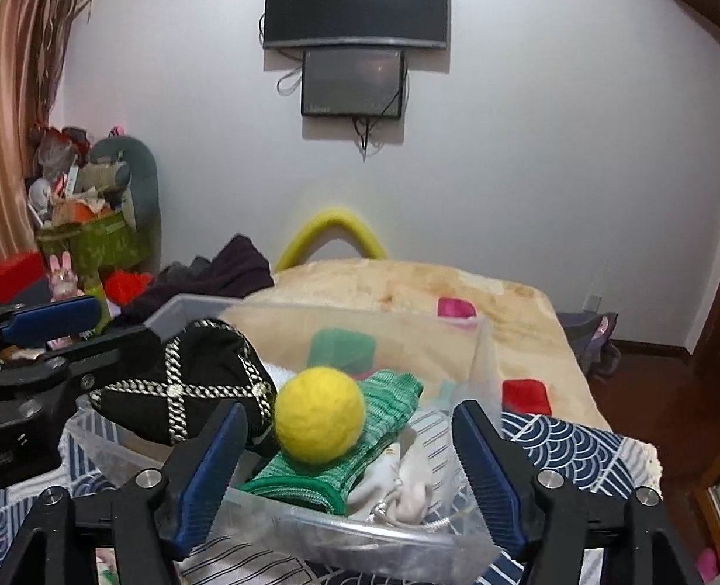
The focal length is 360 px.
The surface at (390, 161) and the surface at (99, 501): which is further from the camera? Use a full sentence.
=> Of the pair the surface at (390, 161) and the surface at (99, 501), the one farther out is the surface at (390, 161).
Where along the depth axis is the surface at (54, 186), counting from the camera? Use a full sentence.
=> Looking through the camera, the surface at (54, 186) is about 1.28 m away.
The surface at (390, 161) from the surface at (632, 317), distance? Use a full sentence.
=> The estimated distance from the surface at (632, 317) to the surface at (390, 161) is 1.45 m.
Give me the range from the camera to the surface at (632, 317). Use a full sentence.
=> Seen from the camera, the surface at (632, 317) lies at a depth of 1.50 m.
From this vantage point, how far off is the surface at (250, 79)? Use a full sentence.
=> The surface at (250, 79) lies at roughly 1.29 m from the camera.
